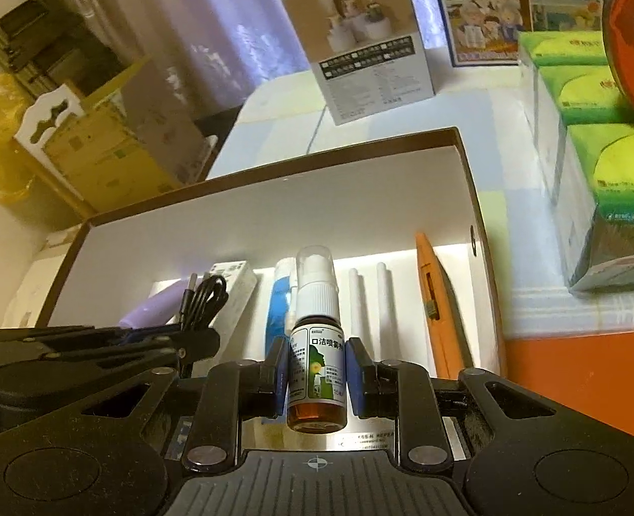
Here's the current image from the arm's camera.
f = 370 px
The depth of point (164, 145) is 40.6 in.
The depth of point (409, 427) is 2.6 in.
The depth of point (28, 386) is 3.9 in.
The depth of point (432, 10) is 39.6 in.
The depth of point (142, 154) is 38.0 in.
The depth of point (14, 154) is 38.4 in.
